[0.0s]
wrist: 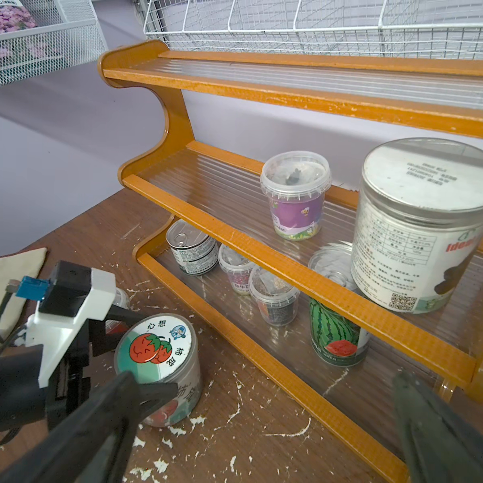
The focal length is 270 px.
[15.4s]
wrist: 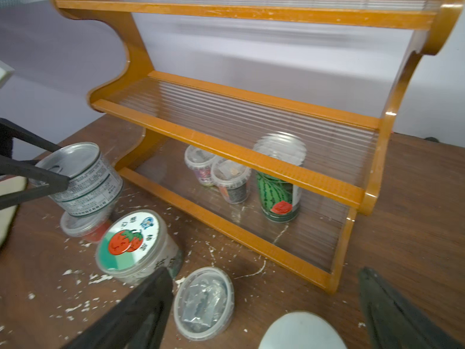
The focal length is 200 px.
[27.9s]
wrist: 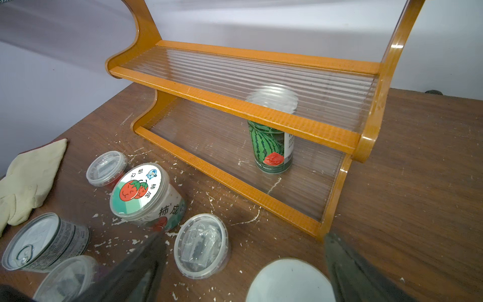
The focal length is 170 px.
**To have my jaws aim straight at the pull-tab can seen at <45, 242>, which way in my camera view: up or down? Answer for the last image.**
Down

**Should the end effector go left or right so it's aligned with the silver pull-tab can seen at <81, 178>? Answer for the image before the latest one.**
Left

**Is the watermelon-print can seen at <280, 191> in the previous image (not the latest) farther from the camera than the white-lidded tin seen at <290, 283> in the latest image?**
Yep

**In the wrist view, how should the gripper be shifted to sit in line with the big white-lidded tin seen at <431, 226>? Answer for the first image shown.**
9.8 centimetres right and 2.1 centimetres up

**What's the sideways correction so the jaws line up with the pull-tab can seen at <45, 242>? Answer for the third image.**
29.4 centimetres left

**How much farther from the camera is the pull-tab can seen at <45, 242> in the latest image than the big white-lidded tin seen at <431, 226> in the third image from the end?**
9.0 centimetres

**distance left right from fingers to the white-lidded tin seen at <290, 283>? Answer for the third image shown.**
4.1 centimetres right

